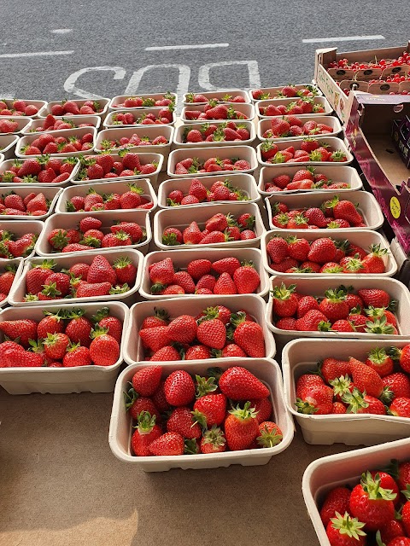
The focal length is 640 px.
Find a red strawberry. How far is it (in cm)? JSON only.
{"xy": [179, 388], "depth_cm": 67.6}
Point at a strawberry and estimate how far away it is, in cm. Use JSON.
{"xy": [371, 502], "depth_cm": 56.6}
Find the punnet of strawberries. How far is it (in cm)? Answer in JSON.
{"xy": [199, 413], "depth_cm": 65.5}
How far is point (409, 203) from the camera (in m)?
0.826
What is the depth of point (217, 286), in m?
0.827
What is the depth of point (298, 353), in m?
0.726
